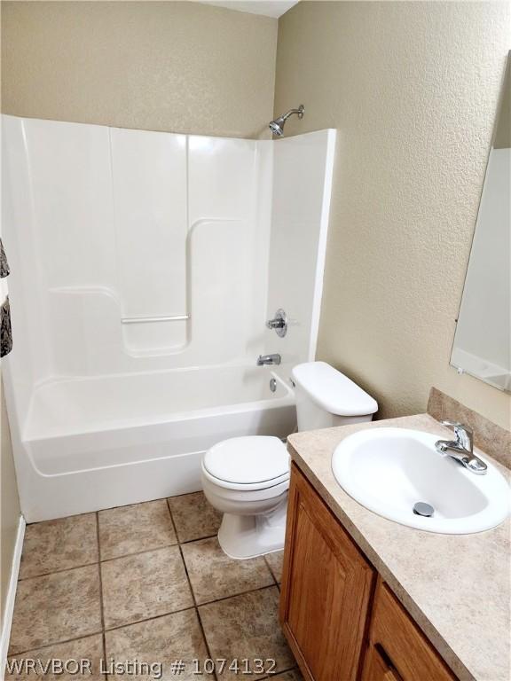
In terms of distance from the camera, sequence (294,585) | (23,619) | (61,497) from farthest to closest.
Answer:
(61,497) → (23,619) → (294,585)

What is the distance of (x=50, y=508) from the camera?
6.99 ft

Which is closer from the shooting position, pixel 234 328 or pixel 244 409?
pixel 244 409

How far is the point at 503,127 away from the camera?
3.91 ft

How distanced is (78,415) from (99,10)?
7.11ft

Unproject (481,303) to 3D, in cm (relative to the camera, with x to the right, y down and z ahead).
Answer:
(65, -11, 129)

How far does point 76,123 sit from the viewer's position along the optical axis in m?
2.37

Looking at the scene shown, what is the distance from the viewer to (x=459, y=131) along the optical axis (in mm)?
1337

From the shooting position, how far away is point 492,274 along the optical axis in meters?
1.25

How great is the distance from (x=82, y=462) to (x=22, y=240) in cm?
123

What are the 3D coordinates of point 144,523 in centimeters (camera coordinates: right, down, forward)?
(-53, 87, 215)

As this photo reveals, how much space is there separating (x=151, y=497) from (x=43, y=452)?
58cm

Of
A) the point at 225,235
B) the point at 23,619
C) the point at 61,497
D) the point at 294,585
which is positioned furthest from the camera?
the point at 225,235

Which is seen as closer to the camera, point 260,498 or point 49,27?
point 260,498

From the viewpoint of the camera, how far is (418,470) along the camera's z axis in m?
1.33

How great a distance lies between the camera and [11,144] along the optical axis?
2.27m

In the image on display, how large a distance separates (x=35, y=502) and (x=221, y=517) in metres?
0.87

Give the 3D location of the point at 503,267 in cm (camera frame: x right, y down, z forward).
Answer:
(67, -20, 121)

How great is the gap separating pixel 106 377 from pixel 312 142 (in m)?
1.79

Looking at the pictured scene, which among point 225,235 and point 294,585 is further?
point 225,235

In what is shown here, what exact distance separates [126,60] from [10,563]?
2.44m

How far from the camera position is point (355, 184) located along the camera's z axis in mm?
1893

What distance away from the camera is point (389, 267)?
5.59ft
